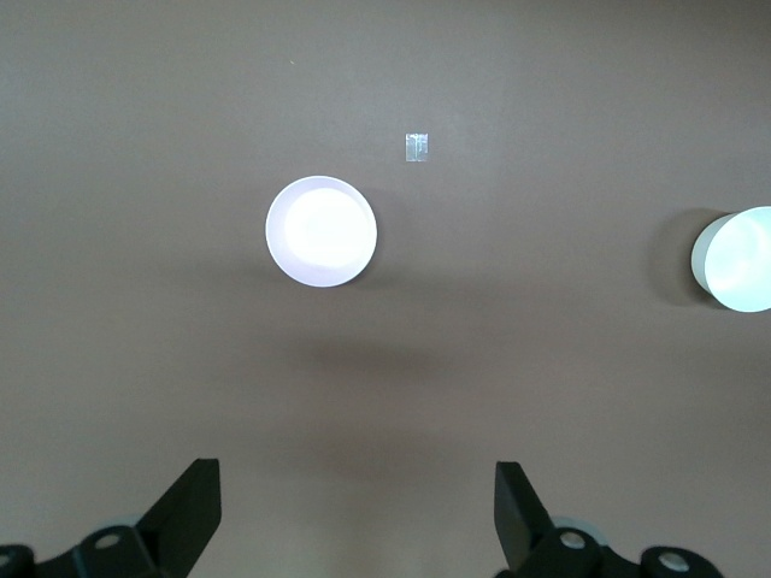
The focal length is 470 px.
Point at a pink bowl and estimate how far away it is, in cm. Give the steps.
Pixel: (321, 231)
Opposite edges: (265, 231), (377, 231)
Size in the image = 377 - 265 = 112 px
Actual size: about 12.3 cm
Distance from the camera = focal length * actual size / size in the image = 470 * 12.3 / 112 = 51.6 cm
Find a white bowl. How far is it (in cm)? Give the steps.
Pixel: (737, 259)
Opposite edges: (730, 214), (730, 308)
Size in the image = 308 - 214 = 94 px
Actual size: about 10.9 cm
Distance from the camera = focal length * actual size / size in the image = 470 * 10.9 / 94 = 54.5 cm
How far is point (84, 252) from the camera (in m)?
0.547
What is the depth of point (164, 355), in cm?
57.8
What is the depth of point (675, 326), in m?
0.570
